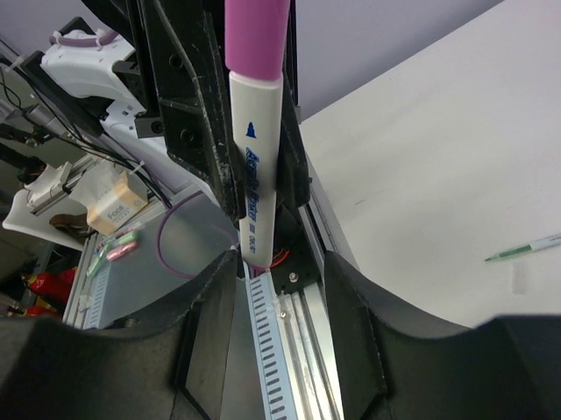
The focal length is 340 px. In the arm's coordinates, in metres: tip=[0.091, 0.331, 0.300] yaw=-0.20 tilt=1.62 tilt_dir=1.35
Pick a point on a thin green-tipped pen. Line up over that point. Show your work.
Thin green-tipped pen: pixel (525, 249)
Spot straight below the gripper: (423, 408)
Offset right in the image: about 0.149 m
Offset up in the image: about 0.136 m
Image right, in the arm's axes = (cos(yaw), sin(yaw)) = (cos(-0.20), sin(-0.20)) = (0.980, -0.199)
Image up, in the arm's axes = (-sin(yaw), cos(yaw)) = (0.199, 0.980)
Move = offset right * image right + offset up * image up = 0.149 * (0.980, -0.199) + 0.136 * (0.199, 0.980) = (0.173, 0.104) m
Goal = tip + move = (0.091, 0.331) + (0.173, 0.104) = (0.264, 0.435) m
Distance to move = sqrt(0.173^2 + 0.104^2) = 0.202 m
Lined up before the move (within 0.02 m)? 0.202 >= 0.02, so no
